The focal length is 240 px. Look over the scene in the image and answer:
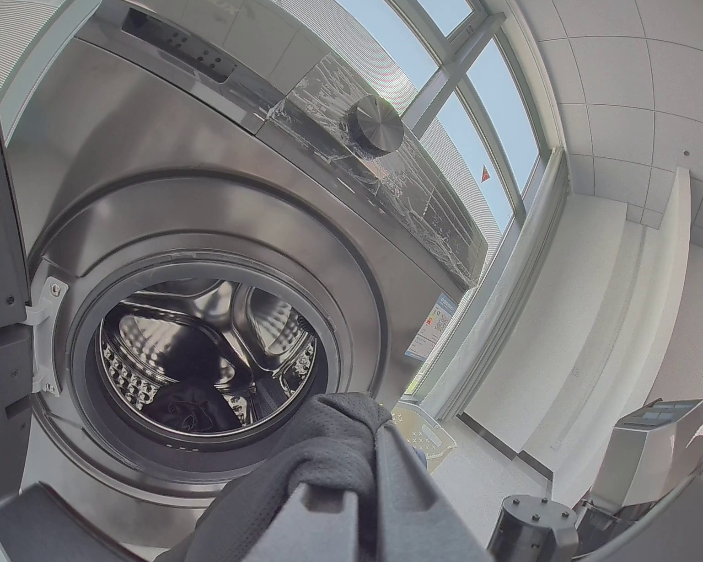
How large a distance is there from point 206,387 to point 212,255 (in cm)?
34.6

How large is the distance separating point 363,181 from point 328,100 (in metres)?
0.082

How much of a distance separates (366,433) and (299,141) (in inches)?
8.25

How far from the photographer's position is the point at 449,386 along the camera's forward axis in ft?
5.521

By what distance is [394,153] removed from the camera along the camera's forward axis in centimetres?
23.1

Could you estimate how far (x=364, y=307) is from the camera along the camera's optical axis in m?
0.288

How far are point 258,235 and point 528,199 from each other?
2.552 m

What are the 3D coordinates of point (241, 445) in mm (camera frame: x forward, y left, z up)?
(306, 177, -257)

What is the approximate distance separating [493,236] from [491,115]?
0.983 metres

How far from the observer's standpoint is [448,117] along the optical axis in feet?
3.946

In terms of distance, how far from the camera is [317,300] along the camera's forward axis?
254 mm

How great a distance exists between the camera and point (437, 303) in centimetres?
34.2

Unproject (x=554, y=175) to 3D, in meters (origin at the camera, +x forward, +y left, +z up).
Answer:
(1.718, -1.906, 1.041)

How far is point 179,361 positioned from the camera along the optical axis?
1.514ft

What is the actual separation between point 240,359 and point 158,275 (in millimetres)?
431

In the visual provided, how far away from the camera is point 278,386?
54.1 cm

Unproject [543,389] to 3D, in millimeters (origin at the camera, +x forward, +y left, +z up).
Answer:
(1632, -1733, -964)

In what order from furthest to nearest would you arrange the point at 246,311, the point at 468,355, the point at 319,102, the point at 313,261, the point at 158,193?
1. the point at 468,355
2. the point at 246,311
3. the point at 313,261
4. the point at 319,102
5. the point at 158,193

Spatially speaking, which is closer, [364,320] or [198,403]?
[364,320]

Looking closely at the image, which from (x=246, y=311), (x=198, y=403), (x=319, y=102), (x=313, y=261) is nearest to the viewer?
(x=319, y=102)

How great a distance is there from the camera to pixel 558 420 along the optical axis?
1521 millimetres

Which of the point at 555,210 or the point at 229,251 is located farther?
the point at 555,210

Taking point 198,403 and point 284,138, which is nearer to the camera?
point 284,138
